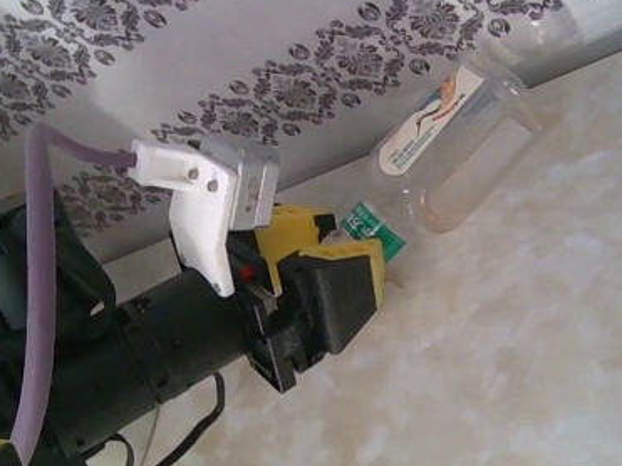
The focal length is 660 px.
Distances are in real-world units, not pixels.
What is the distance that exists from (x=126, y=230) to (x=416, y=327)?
1.257ft

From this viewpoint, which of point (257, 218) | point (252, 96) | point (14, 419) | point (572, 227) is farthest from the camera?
point (252, 96)

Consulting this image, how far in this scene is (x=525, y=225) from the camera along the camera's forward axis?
376 millimetres

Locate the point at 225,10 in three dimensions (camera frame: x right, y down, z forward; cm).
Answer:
(-5.5, -14.3, 42.5)

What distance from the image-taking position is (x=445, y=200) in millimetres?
428

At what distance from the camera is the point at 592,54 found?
407 millimetres

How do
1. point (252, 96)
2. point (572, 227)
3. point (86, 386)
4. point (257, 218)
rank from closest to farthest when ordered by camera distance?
point (86, 386) → point (257, 218) → point (572, 227) → point (252, 96)

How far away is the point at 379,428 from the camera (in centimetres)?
38.3

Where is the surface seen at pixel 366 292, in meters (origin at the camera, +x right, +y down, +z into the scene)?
(0.031, 0.033, 0.364)

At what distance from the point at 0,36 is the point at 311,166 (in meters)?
0.246

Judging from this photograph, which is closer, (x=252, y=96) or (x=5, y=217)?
(x=5, y=217)

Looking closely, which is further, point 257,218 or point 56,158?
point 56,158

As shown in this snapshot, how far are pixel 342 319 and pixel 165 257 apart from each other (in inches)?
13.15

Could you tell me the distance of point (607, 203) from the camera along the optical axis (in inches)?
13.61

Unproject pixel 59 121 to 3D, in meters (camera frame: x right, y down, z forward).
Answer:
(-0.204, -0.091, 0.545)

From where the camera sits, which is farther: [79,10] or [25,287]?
[79,10]

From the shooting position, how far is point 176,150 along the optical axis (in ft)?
1.063

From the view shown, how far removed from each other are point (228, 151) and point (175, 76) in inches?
7.59

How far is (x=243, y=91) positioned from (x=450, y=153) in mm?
174

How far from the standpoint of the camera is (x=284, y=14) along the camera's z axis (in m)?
0.420

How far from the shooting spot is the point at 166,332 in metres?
0.325

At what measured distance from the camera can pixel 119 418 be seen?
31.5cm

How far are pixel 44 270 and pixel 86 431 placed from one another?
0.080 m
